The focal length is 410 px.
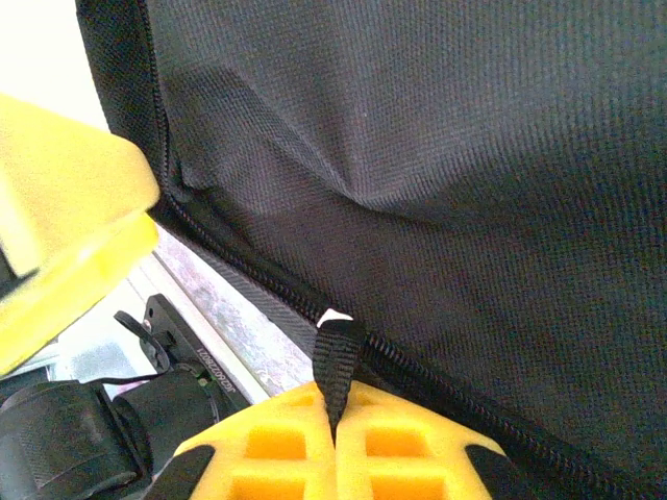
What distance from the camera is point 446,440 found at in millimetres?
65

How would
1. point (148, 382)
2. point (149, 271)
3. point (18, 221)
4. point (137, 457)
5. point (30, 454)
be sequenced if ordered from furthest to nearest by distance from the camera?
1. point (149, 271)
2. point (148, 382)
3. point (137, 457)
4. point (30, 454)
5. point (18, 221)

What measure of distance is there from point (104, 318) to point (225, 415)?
0.23 metres

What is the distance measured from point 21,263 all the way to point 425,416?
7.4 cm

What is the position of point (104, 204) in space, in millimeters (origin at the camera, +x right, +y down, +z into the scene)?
(-49, -9, 85)

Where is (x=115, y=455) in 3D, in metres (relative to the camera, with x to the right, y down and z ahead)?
(-0.132, 0.125, 0.240)

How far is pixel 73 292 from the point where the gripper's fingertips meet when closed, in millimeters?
84

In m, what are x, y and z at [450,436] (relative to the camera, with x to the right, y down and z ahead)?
(0.018, 0.031, 0.066)

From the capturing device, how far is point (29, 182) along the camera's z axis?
0.231 feet

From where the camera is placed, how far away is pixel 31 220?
6.9 centimetres

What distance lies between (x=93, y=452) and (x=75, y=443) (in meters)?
0.01

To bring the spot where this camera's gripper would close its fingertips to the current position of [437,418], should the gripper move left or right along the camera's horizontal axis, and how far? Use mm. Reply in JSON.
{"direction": "right", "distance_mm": 17}

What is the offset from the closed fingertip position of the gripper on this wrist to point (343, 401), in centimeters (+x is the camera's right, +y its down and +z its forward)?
(0.1, -0.5, -1.5)

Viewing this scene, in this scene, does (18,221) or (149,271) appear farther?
(149,271)

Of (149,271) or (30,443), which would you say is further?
(149,271)

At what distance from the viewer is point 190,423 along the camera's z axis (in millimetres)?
290

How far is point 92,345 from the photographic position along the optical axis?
1.627 feet

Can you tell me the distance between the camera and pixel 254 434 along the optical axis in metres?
0.07

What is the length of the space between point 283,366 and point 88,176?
21.2 centimetres

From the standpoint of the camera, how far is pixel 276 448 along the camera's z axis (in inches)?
2.84

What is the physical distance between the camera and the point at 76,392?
251 millimetres

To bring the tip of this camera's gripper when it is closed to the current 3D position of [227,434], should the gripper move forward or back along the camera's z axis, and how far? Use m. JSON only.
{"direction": "back", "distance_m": 0.027}

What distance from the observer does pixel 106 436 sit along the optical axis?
0.801ft

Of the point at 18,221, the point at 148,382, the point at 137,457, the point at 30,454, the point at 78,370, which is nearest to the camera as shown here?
the point at 18,221

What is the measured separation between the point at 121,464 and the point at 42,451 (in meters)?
0.04

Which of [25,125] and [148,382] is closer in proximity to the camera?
[25,125]
